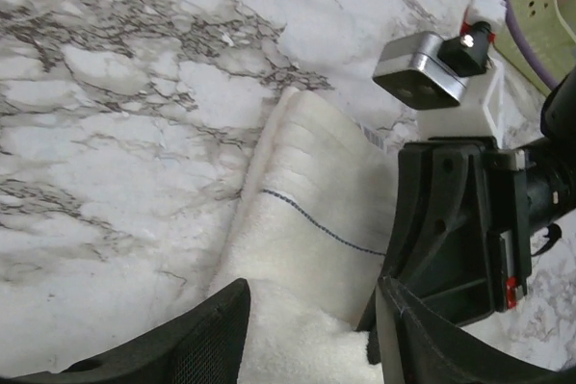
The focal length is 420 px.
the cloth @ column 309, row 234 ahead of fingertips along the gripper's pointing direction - 85 millimetres
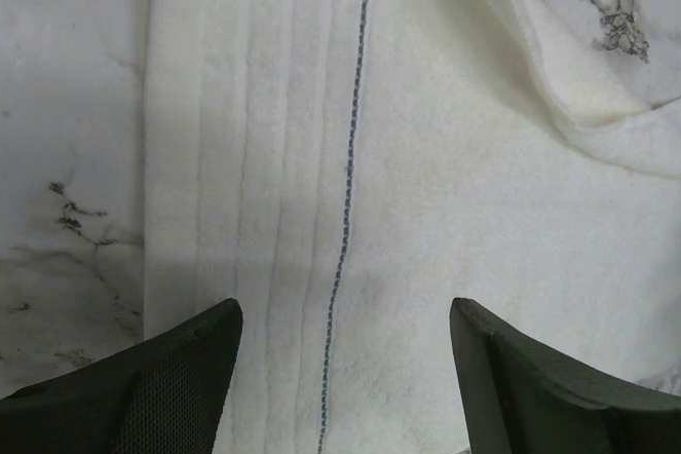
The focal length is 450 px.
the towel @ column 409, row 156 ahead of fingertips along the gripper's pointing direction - 72 millimetres
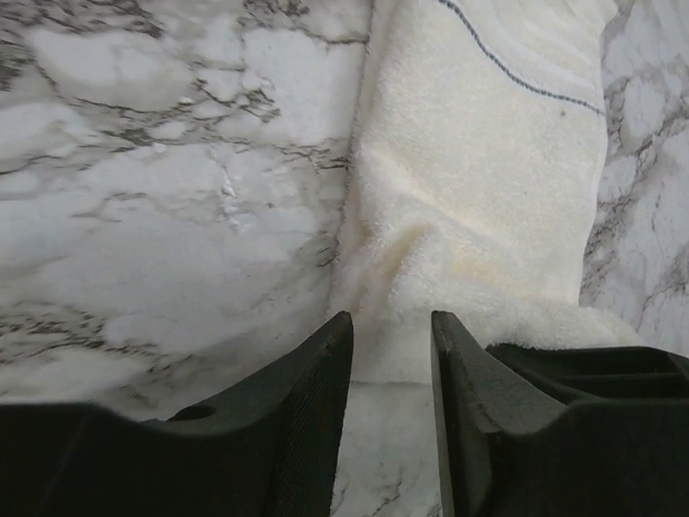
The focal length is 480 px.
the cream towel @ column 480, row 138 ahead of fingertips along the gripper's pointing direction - 96 millimetres
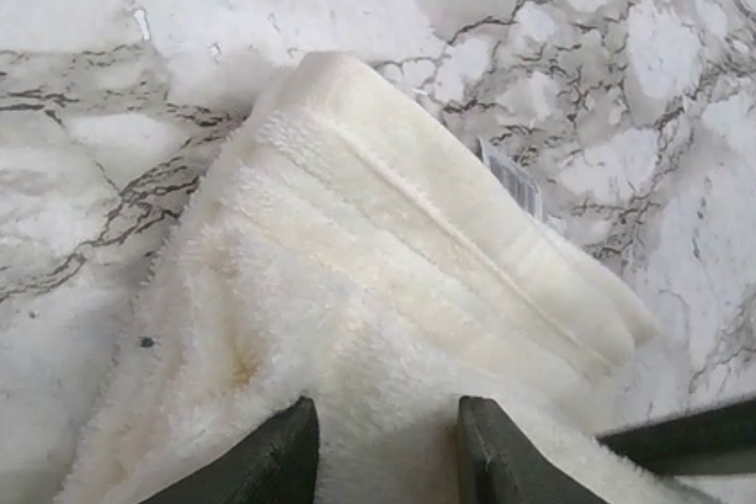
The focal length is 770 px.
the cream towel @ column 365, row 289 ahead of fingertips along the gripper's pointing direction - 25 millimetres
